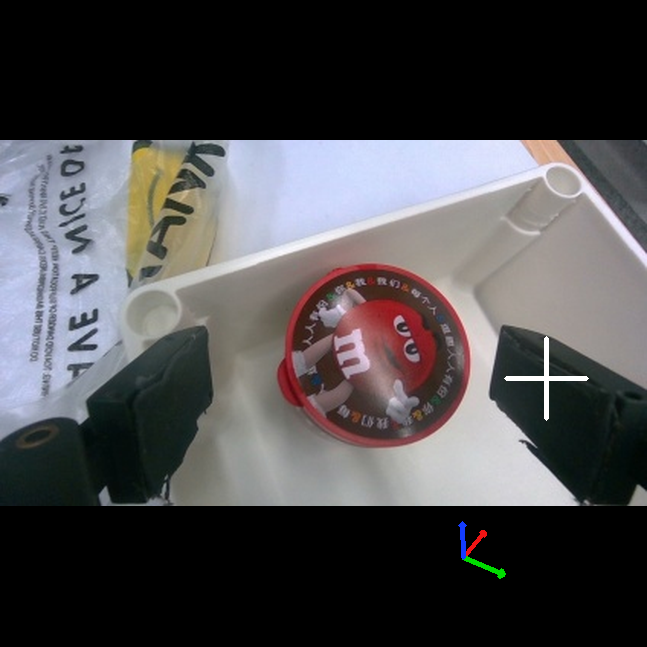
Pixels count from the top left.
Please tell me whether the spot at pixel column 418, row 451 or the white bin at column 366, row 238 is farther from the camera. spot at pixel column 418, row 451
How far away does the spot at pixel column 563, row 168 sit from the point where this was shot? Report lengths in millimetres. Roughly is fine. 143
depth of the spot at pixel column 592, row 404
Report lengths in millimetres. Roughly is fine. 64
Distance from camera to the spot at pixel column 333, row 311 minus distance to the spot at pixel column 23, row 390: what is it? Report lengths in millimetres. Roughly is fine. -50
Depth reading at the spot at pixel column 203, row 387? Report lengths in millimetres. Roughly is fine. 85
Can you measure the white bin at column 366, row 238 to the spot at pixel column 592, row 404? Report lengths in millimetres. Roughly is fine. 87
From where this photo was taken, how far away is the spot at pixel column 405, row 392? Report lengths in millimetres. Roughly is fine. 106
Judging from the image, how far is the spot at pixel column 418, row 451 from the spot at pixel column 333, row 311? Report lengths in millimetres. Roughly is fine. 104
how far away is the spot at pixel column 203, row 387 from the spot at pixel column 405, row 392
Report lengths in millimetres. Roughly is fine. 61
